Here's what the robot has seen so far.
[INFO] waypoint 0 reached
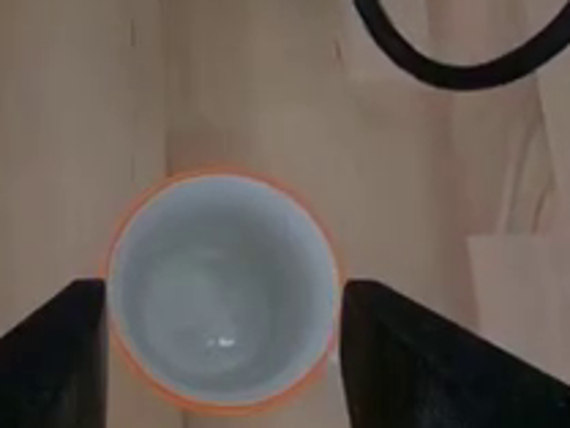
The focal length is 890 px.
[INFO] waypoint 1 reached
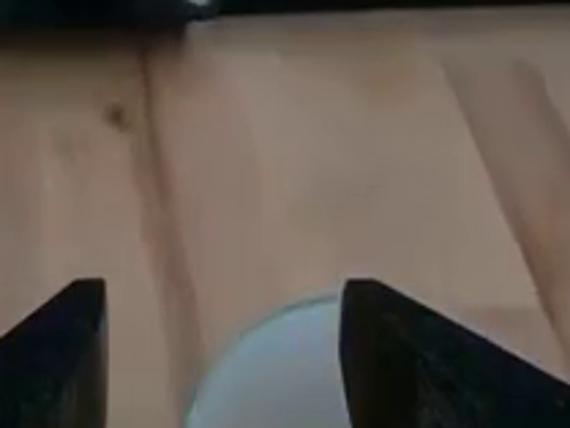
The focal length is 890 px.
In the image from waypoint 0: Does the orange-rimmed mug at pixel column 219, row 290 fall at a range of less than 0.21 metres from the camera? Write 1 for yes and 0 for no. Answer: 0
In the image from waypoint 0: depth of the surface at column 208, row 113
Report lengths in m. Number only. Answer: 0.429
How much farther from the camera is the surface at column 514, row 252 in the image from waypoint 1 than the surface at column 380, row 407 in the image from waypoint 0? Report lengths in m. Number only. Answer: 0.269
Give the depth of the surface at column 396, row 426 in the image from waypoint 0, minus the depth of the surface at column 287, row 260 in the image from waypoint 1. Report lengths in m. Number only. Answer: -0.254
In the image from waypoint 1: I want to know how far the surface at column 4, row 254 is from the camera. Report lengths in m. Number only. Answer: 0.326
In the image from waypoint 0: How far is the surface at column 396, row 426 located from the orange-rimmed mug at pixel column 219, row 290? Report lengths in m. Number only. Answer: 0.269
